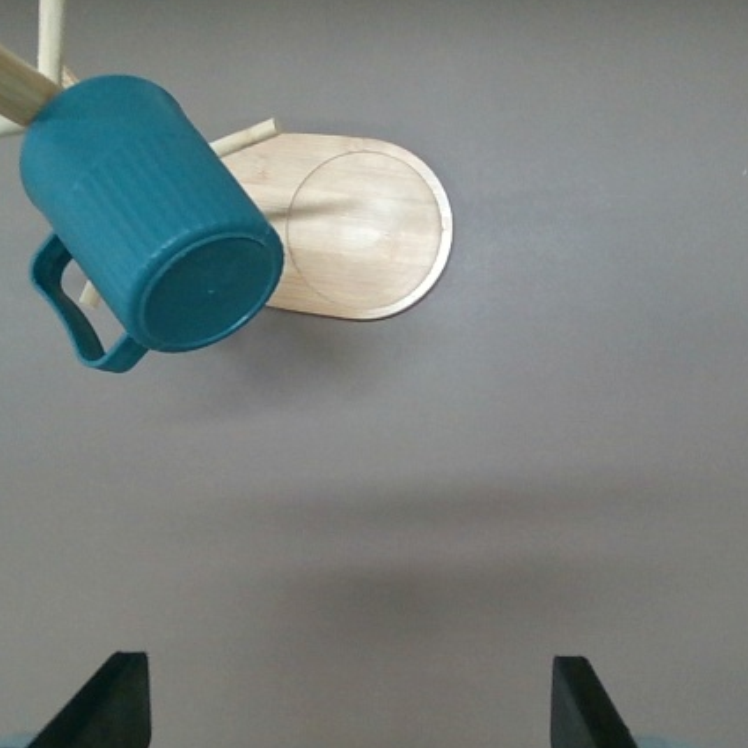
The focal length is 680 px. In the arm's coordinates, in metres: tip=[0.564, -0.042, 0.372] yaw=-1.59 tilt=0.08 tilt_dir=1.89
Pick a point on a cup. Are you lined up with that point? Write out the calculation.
Cup: pixel (141, 205)
Where the gripper would land: (417, 434)
Offset right in the picture ≈ -0.094 m
Offset up in the picture ≈ 0.132 m
Picture right, in the arm's axes = (cos(yaw), sin(yaw)) = (cos(-1.59), sin(-1.59)) = (-0.019, -1.000)
Picture up, in the arm's axes = (-sin(yaw), cos(yaw)) = (1.000, -0.019)
Move = offset right · picture right + offset up · picture up = -0.094 · (-0.019, -1.000) + 0.132 · (1.000, -0.019) = (0.134, 0.091) m
Target = tip + move = (0.564, -0.042) + (0.134, 0.091) = (0.698, 0.049) m
Length of the move = √(0.134² + 0.091²) = 0.162 m
Lined up (within 0.02 m)? 0.162 ≥ 0.02, so no
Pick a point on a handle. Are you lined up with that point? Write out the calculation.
Handle: pixel (51, 257)
Where the gripper would land: (417, 434)
Offset right in the picture ≈ -0.163 m
Offset up in the picture ≈ 0.120 m
Picture right, in the arm's axes = (cos(yaw), sin(yaw)) = (cos(-1.59), sin(-1.59)) = (-0.019, -1.000)
Picture up, in the arm's axes = (-sin(yaw), cos(yaw)) = (1.000, -0.019)
Move = offset right · picture right + offset up · picture up = -0.163 · (-0.019, -1.000) + 0.120 · (1.000, -0.019) = (0.123, 0.161) m
Target = tip + move = (0.564, -0.042) + (0.123, 0.161) = (0.687, 0.119) m
Length of the move = √(0.123² + 0.161²) = 0.203 m
Lined up (within 0.02 m)? 0.203 ≥ 0.02, so no
